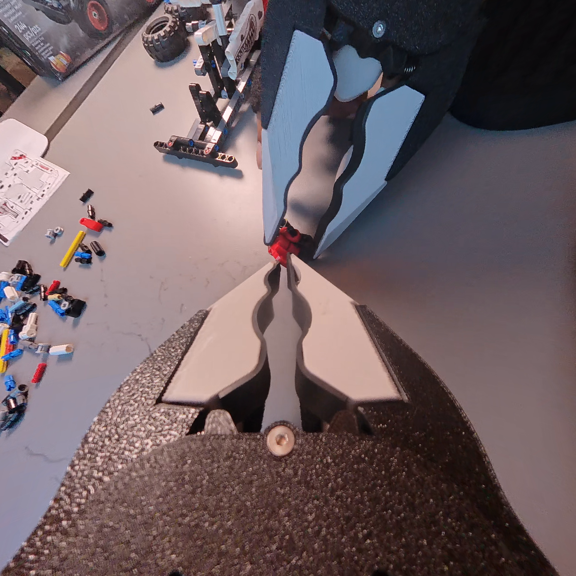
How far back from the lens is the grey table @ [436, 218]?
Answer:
approximately 16.2 centimeters
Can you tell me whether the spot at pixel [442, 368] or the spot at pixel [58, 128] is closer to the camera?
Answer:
the spot at pixel [442, 368]
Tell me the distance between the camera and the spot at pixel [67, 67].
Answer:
approximately 36.9 centimeters
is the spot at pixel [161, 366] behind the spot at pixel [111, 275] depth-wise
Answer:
no
